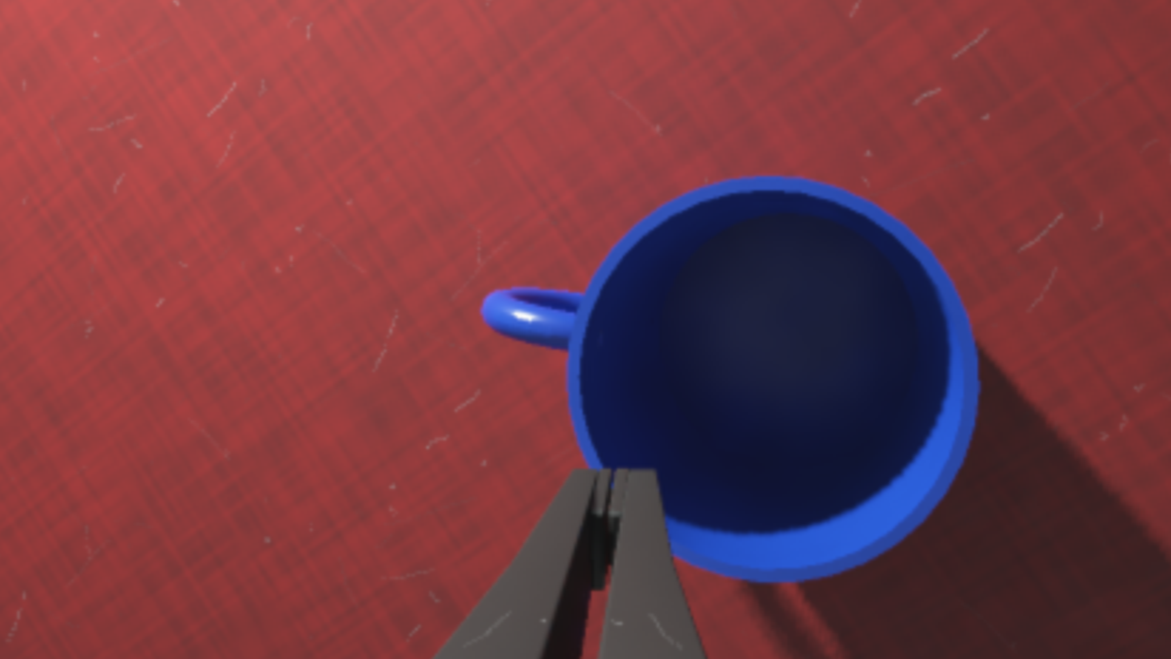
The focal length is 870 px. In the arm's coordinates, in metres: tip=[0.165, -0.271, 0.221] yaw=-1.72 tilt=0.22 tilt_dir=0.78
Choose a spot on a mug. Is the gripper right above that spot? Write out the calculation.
Mug: pixel (768, 373)
Going straight down, the gripper lands at: (716, 388)
Offset right in the picture ≈ 0.017 m
Offset up in the picture ≈ 0.006 m
Picture right, in the arm's axes = (cos(yaw), sin(yaw)) = (cos(-1.72), sin(-1.72)) = (-0.149, -0.989)
Picture up, in the arm's axes = (-sin(yaw), cos(yaw)) = (0.989, -0.149)
Move = offset right × picture right + offset up × picture up = 0.017 × (-0.149, -0.989) + 0.006 × (0.989, -0.149) = (0.003, -0.018) m
Target = tip + move = (0.165, -0.271) + (0.003, -0.018) = (0.168, -0.289) m
Length of the move = √(0.003² + (-0.018)²) = 0.018 m
Lined up (within 0.02 m)? 0.018 < 0.02, so yes
